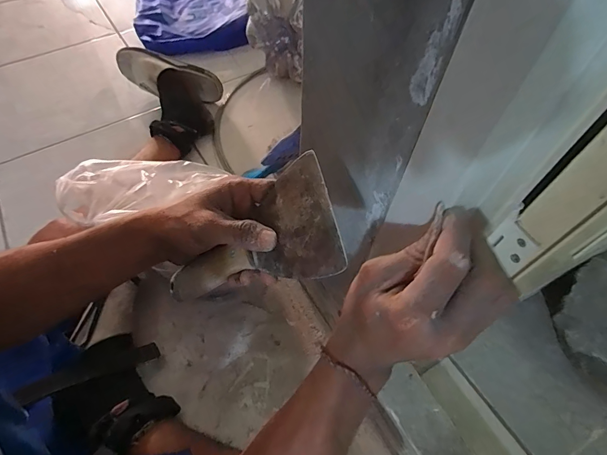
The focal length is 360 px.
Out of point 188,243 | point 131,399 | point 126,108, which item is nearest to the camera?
point 188,243

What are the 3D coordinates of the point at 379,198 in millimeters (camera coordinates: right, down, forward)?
(60, -23, 287)

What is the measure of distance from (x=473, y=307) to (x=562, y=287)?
461mm

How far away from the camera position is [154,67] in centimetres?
79.5

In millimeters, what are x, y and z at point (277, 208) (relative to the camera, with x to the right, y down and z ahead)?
(-21, -15, 276)

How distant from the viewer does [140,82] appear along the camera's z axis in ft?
2.726

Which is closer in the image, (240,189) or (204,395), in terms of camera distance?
(240,189)

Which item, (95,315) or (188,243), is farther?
(95,315)

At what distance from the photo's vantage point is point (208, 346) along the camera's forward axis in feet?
1.814

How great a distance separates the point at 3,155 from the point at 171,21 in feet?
2.122

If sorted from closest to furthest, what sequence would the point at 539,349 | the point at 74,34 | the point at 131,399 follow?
the point at 131,399
the point at 539,349
the point at 74,34

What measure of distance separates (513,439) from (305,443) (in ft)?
1.405

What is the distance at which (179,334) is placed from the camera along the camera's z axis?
0.561 meters

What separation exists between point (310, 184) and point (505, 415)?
500mm

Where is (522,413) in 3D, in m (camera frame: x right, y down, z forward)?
(0.318, 0.272, 0.530)

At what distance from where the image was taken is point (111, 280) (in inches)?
12.47

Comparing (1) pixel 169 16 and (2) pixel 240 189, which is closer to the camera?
(2) pixel 240 189

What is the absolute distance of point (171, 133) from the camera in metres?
0.743

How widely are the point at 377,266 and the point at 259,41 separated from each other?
0.803 metres

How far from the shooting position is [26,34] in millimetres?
1091

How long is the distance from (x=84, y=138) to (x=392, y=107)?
2.721 feet

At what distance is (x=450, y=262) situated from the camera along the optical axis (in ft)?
0.638

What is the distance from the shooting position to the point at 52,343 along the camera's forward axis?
1.499ft
